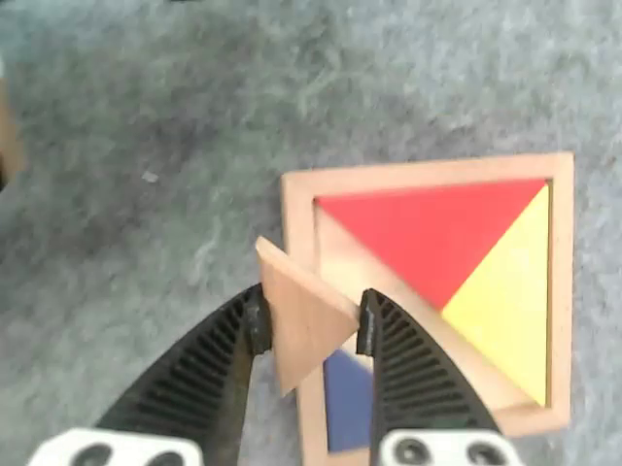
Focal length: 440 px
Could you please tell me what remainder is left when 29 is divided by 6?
A remainder of 5
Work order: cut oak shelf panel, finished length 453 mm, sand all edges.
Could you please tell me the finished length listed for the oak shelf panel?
The finished length listed is 453 mm.
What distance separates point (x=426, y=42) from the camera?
Its depth is about 18.1 cm.
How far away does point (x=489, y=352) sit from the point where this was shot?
19.2 cm.
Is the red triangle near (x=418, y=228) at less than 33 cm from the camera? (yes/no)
yes
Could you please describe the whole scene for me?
A gripper with two dark fingers is holding a plain, light-coloured piece over a shallow wooden puzzle tray. Red, yellow and dark blue pieces are already in the tray, which rests on a mottled grey surface.
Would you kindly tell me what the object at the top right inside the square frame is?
A red triangular puzzle piece
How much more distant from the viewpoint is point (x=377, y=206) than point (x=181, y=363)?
Depth difference is 7.8 cm.
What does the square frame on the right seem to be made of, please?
Light-coloured wood
